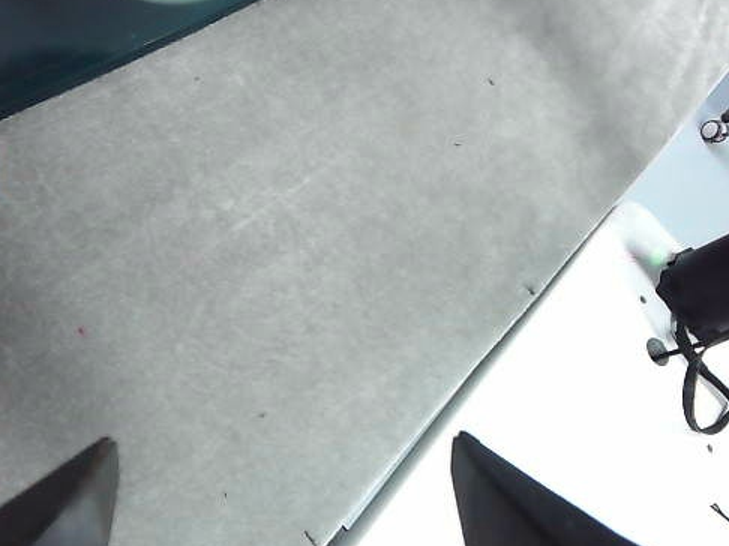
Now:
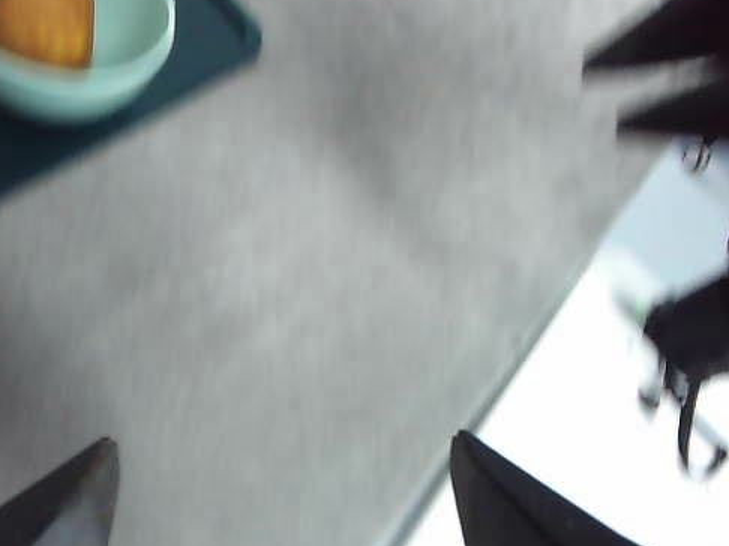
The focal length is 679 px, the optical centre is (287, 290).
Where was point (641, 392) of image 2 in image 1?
[649, 348]
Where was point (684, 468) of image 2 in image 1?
[688, 420]
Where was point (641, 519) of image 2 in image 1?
[644, 469]
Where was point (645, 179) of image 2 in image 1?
[671, 135]
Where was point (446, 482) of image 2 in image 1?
[454, 420]
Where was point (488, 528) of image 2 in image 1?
on the gripper
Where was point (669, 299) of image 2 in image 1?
[688, 255]
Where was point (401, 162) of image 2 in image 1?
[425, 101]
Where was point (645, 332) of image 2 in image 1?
[658, 290]
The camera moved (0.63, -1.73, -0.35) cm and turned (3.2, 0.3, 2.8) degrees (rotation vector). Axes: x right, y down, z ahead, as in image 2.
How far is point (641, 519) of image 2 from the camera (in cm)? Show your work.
Match in image 1: (644, 469)
Lens distortion: small
With the camera's turn undone = (644, 469) rotated by (-3.2, -0.3, -2.8) degrees = (654, 492)
Shift in y = 492 − 519 = -27 px
Pixels from centre = 492 − 290 = 202 px
Depth = (focal length × move down − pixels from centre × move ahead) / shift = (679 × (-1.73) − 202 × (-0.35)) / (-27) = (-1174.67 − (-70.7)) / (-27) = -1103.97 / (-27) = 40.9 cm
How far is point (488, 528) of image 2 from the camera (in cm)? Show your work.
Match in image 1: it moves with the camera, so can't triangulate
Depth ≈ 10.2 cm
